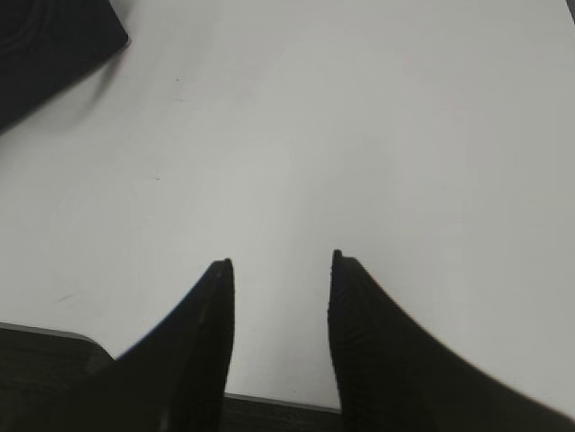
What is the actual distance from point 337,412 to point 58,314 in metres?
0.209

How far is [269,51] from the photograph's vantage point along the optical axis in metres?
0.497

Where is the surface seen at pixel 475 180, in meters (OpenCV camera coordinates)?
(0.169, -0.033, 0.409)

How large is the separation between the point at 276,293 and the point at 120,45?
31.9cm

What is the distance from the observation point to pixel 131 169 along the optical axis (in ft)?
1.330

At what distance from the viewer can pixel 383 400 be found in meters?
0.075

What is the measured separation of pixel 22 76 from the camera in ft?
1.257

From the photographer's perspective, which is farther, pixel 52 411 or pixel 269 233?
pixel 269 233

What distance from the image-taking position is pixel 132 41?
0.498 meters

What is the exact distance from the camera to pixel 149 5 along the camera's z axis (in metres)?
0.534

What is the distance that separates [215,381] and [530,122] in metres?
0.454

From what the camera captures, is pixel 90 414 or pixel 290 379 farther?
pixel 290 379

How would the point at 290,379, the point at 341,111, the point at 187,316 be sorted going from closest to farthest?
1. the point at 187,316
2. the point at 290,379
3. the point at 341,111

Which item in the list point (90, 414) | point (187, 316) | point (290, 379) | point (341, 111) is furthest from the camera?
point (341, 111)

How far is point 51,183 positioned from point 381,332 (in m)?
0.385

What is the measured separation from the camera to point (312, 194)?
39.6 cm

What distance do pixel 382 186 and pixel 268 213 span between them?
0.105 m

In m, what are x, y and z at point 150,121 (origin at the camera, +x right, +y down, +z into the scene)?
(-0.133, -0.092, 0.437)

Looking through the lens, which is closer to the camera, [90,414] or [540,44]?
[90,414]

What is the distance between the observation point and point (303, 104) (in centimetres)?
45.5

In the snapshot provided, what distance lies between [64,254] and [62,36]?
0.195 metres

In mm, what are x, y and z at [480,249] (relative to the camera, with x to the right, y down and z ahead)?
(157, 27, 371)

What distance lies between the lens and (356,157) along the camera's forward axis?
1.375 ft
